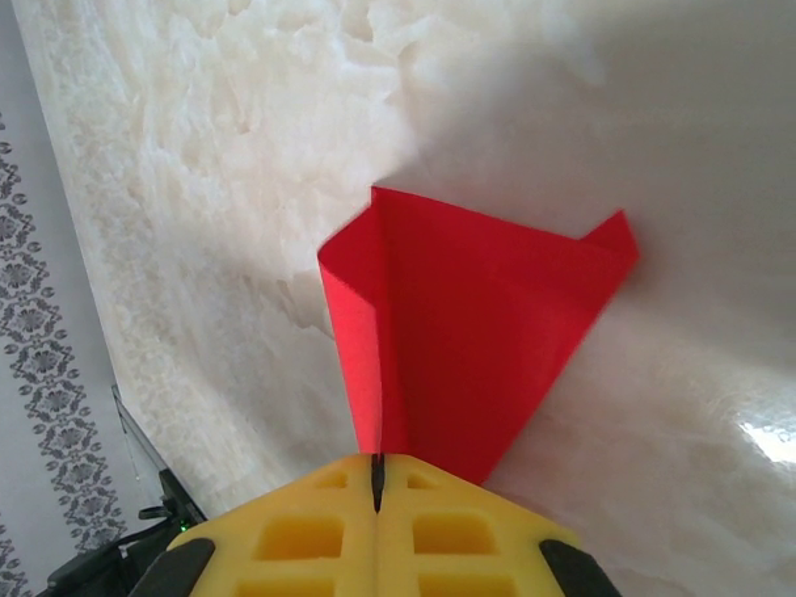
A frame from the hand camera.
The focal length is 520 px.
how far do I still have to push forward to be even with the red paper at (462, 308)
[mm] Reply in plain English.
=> The along-axis distance from the fingertips to the red paper works out to 46 millimetres.
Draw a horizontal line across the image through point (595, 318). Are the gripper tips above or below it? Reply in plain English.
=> The gripper tips appear below point (595, 318) in the image.
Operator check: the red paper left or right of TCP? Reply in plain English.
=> In this image, the red paper sits on the gripper's right.
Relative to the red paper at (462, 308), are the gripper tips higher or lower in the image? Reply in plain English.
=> The gripper tips are lower in the image.
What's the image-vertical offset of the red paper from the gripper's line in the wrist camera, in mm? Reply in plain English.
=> Relative to where the jaws point in the wrist view, the red paper is 11 millimetres up.
